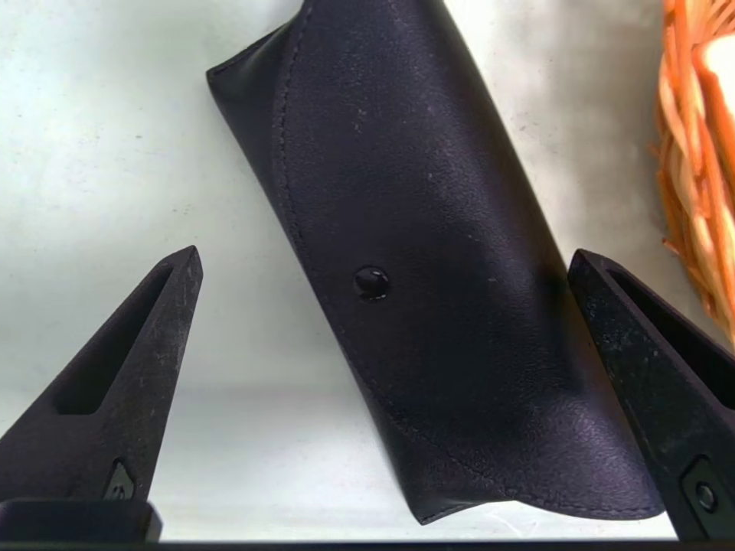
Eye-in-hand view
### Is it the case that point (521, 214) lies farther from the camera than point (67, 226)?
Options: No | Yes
No

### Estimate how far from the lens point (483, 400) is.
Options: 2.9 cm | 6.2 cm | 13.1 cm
13.1 cm

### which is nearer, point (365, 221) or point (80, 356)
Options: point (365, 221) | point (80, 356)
point (80, 356)

